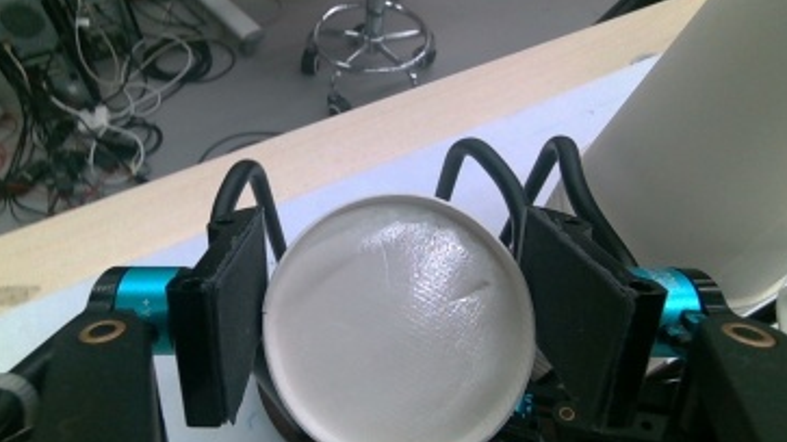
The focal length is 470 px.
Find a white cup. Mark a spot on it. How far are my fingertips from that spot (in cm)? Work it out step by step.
Where the fingertips would meet: at (391, 266), depth ≈ 11.4 cm
White cup: at (397, 328), depth ≈ 9.4 cm
Ahead = object depth - fingertip depth = 9.4 - 11.4 = -2.0 cm
Right of the fingertips ≈ 0.0 cm
Down from the fingertips ≈ 1.1 cm
Distance = sqrt(ahead^2 + right^2 + down^2) = sqrt((-2.0)^2 + 0.0^2 + 1.1^2) = 2.3 cm
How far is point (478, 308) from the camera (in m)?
0.09
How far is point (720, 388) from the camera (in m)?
0.06
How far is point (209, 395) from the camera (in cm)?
7.8
